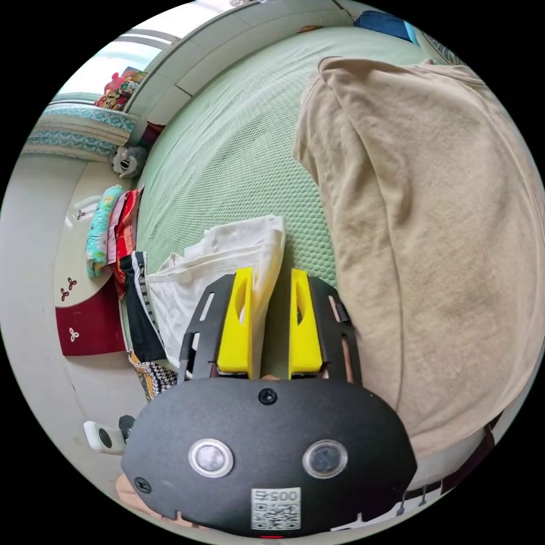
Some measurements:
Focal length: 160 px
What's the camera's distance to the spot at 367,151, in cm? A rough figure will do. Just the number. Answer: 6
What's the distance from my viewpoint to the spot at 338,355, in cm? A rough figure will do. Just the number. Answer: 6
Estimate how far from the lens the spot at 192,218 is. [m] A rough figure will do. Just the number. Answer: 0.32
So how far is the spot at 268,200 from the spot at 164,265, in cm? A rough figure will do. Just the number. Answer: 36
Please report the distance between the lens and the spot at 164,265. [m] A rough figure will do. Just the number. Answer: 0.39
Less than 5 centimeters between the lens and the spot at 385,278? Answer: no
